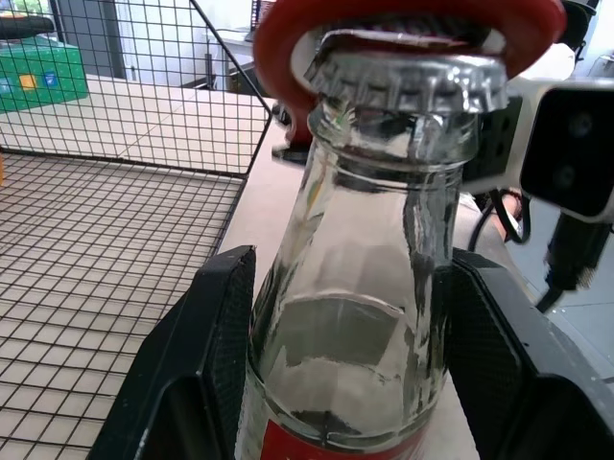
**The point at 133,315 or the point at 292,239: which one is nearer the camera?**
The point at 292,239.

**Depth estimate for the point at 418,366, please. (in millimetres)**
82 mm.

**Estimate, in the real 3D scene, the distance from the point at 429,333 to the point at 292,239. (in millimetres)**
36 mm.

